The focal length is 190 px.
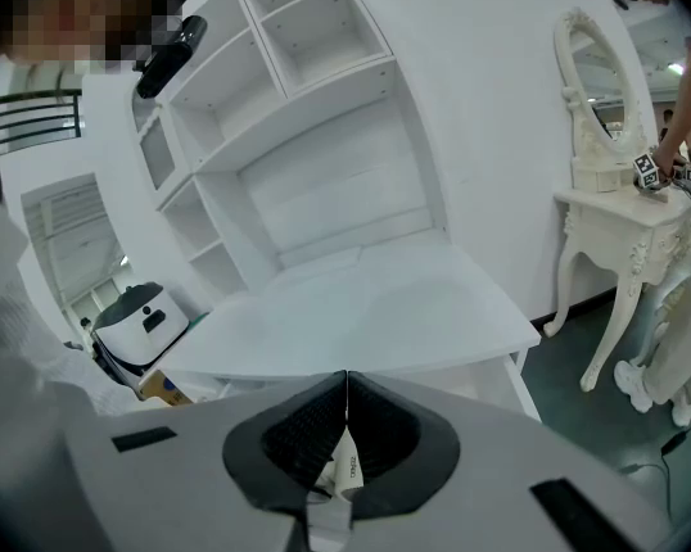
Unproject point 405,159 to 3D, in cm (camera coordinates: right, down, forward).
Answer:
(20.9, -41.2, 61.3)

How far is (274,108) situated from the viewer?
1.314 ft

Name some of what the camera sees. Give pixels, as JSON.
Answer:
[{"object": "ornate white dressing table", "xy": [606, 199]}]

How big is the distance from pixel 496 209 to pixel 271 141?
866 mm

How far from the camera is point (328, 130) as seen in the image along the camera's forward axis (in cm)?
61.0

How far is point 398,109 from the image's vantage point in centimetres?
53.5

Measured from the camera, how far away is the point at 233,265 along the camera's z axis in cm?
91.5

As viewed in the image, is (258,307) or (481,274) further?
(258,307)

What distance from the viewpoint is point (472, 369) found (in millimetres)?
298

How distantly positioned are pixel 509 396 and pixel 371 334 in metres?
0.223

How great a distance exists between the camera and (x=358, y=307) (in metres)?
0.397

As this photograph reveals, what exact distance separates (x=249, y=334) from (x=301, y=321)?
15.4cm

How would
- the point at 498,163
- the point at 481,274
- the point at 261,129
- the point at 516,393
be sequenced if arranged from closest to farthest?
the point at 516,393 → the point at 481,274 → the point at 261,129 → the point at 498,163

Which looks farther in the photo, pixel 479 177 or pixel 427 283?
pixel 479 177

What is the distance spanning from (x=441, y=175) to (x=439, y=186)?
0.105 ft

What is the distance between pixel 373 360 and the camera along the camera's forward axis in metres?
0.263

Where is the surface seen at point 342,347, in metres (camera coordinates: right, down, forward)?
(-0.005, 0.117, 0.308)

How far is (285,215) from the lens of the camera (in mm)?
783
